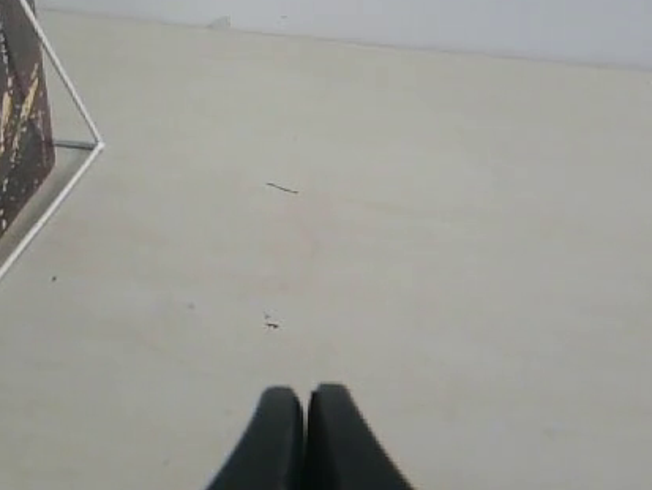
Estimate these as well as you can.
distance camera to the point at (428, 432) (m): 0.336
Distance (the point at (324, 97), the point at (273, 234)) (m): 0.176
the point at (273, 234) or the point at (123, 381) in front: point at (123, 381)
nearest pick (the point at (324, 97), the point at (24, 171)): point at (24, 171)
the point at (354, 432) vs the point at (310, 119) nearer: point at (354, 432)
